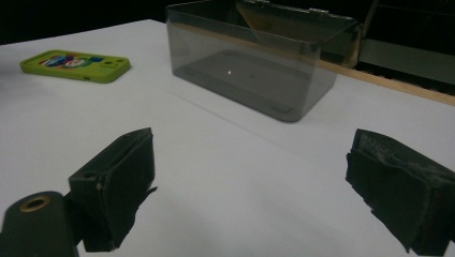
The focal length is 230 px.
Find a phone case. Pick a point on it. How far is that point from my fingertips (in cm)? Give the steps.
Where the fingertips would meet: at (245, 141), depth ≈ 11.2 cm
Phone case: at (97, 67), depth ≈ 36.2 cm
Forward = object depth − fingertip depth = 36.2 − 11.2 = 25.0 cm
Right of the fingertips ≈ -21.2 cm
Down from the fingertips ≈ -10.1 cm
Total distance = √(forward² + right² + down²) = √(25.0² + (-21.2)² + (-10.1)²) = 34.3 cm
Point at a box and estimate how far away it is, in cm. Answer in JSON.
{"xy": [251, 47], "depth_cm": 26.3}
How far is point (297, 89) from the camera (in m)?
0.26
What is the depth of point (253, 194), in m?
0.20
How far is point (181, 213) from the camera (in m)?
0.18
